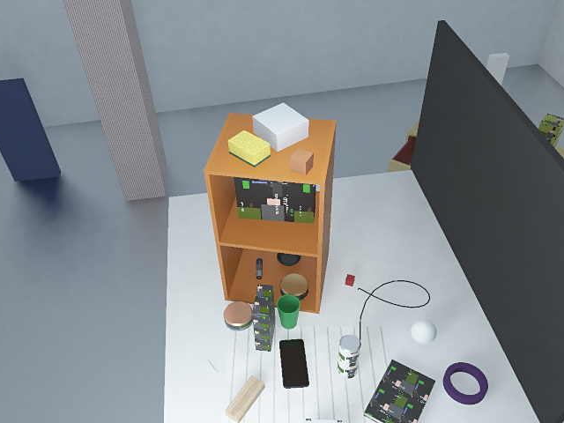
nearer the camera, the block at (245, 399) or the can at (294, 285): block
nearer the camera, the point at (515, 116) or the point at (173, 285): point at (515, 116)
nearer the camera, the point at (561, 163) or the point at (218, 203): point at (561, 163)
